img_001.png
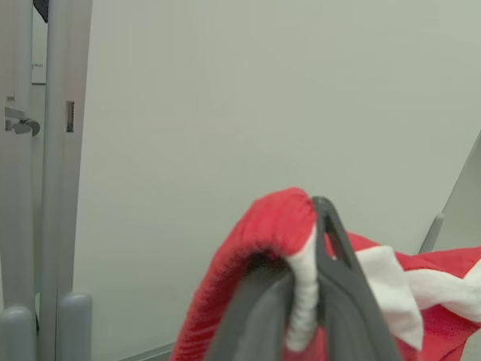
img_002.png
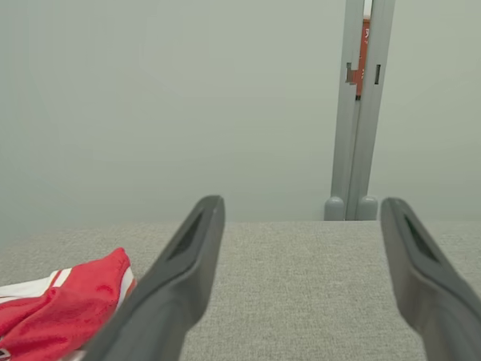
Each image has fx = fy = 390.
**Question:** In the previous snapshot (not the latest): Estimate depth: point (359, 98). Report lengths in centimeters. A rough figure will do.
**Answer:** 64

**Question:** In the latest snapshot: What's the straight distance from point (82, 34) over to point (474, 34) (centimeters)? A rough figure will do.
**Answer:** 65

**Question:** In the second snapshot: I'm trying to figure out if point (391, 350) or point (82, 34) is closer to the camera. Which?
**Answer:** point (391, 350)

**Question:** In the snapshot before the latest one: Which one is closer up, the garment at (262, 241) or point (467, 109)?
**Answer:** garment at (262, 241)

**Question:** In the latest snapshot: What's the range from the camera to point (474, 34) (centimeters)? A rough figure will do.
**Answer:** 62

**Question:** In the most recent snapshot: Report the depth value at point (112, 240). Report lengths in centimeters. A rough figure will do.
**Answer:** 42

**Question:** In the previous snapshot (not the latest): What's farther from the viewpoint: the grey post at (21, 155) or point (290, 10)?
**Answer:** point (290, 10)

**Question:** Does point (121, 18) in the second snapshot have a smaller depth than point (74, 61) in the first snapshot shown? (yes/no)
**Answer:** No.

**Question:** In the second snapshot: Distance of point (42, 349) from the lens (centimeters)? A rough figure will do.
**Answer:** 24

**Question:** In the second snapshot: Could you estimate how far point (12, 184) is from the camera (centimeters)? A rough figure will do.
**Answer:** 76

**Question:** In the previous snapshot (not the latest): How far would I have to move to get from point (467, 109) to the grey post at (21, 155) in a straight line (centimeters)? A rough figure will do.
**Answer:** 86

